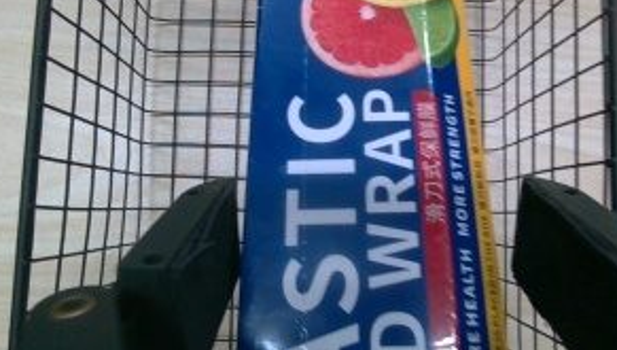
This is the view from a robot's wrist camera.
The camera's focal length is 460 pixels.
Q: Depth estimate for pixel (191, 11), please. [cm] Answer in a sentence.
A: I'd estimate 20.1 centimeters.
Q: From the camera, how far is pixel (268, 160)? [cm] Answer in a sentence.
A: It's roughly 9.0 centimeters from the lens.
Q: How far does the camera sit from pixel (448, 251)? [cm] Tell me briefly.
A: 8.6 centimeters.
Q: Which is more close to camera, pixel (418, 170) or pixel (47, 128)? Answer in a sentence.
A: That's pixel (418, 170).
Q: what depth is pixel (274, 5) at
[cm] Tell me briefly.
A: Estimated at 10.7 centimeters.
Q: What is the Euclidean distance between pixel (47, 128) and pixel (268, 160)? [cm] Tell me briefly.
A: Best guess: 14.7 centimeters.
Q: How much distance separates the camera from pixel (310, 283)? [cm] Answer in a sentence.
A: It's 8.0 centimeters away.
